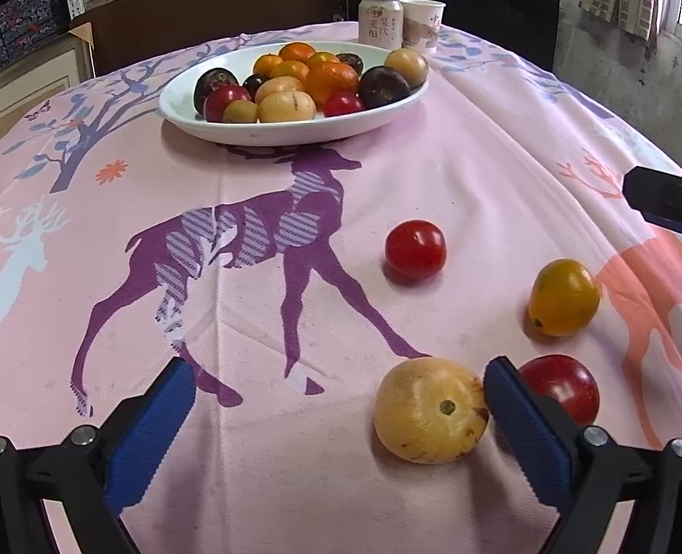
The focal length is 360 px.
measured distance the plate at column 203, row 128 to point column 570, row 435 = 25.8 cm.
the cloth at column 54, row 287 depth estimate = 17.2 cm.
3D distance between point column 397, row 62 and the cloth at column 54, row 287 = 31.0 cm.
the plate at column 203, row 128 z distance from camera = 22.0 cm.
